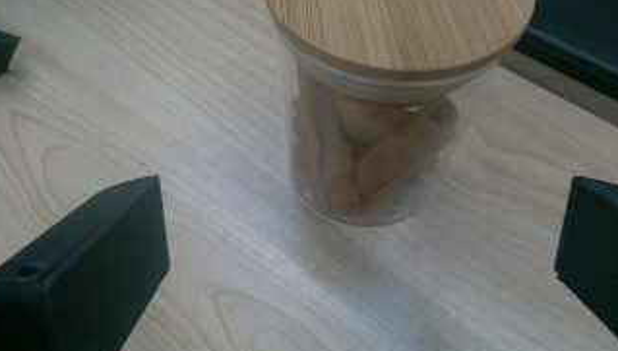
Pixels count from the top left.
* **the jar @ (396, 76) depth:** 8.2 centimeters
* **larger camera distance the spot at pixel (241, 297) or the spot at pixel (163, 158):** the spot at pixel (163, 158)
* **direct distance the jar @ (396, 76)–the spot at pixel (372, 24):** 1.3 centimeters
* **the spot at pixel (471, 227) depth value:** 13.0 centimeters
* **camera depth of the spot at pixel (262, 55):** 17.3 centimeters
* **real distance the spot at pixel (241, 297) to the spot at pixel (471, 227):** 7.2 centimeters
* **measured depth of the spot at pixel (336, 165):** 11.6 centimeters
